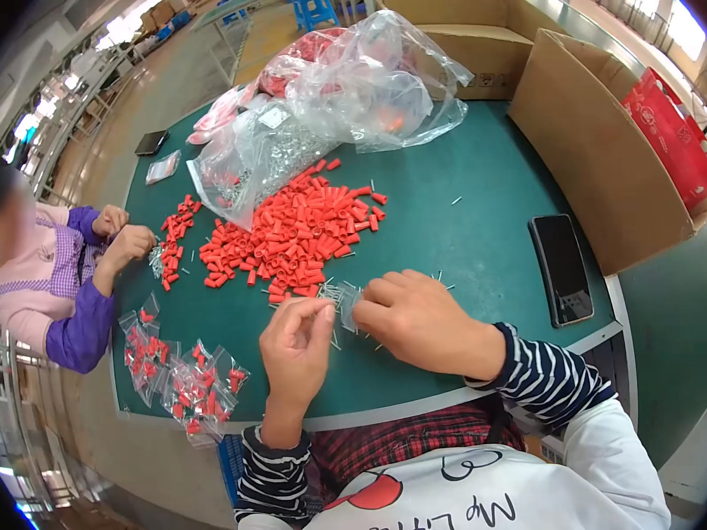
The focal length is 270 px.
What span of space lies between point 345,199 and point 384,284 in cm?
18.4

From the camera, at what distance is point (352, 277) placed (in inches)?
14.38

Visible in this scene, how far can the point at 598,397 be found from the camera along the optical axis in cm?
17.5

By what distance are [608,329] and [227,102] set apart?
885mm

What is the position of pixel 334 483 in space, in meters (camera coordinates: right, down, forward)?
(-0.031, 0.324, 0.307)

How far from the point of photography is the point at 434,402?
0.288 metres

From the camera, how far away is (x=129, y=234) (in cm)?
38.4

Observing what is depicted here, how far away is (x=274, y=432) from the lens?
240 mm

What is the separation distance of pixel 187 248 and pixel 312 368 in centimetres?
35.5

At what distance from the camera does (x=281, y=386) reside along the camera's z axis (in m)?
0.236

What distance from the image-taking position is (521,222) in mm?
345

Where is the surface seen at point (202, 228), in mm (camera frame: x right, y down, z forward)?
(-281, -68, 446)

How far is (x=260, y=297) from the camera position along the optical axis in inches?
15.10

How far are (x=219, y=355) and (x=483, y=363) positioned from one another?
35.3 cm

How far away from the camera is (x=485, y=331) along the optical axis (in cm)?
21.4

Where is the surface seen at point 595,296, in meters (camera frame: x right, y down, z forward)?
(0.355, 0.044, 0.279)

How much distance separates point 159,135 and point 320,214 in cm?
62.2

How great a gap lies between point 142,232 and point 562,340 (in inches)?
28.61
